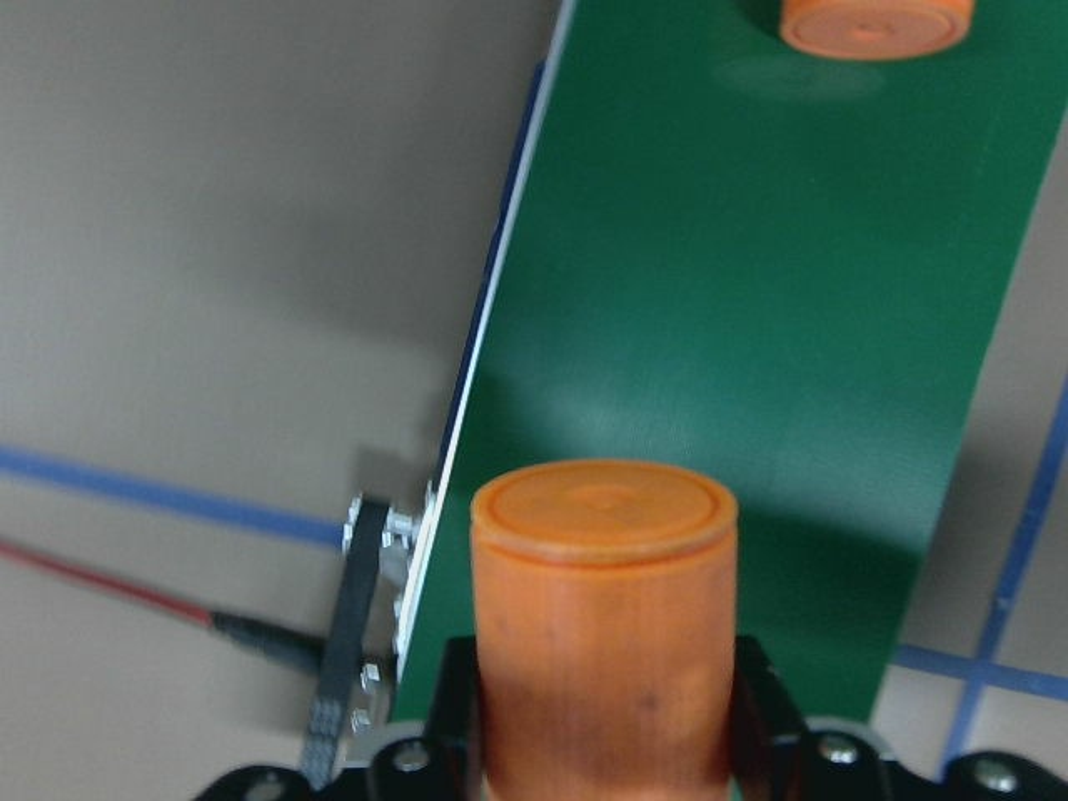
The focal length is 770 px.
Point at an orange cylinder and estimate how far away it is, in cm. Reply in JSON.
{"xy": [603, 558], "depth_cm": 11.7}
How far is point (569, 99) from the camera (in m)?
0.214
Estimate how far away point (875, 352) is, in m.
0.229
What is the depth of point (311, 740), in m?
0.248
